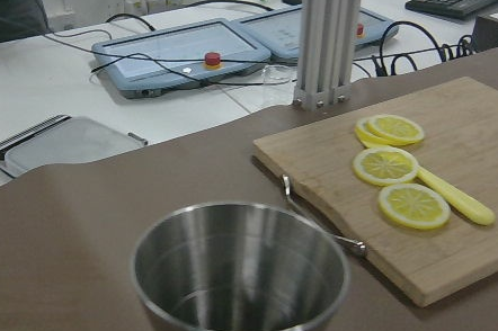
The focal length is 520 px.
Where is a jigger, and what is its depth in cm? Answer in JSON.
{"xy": [240, 283], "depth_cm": 18.5}
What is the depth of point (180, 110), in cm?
86.6
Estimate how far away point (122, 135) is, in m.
0.73
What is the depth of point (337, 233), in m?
0.46
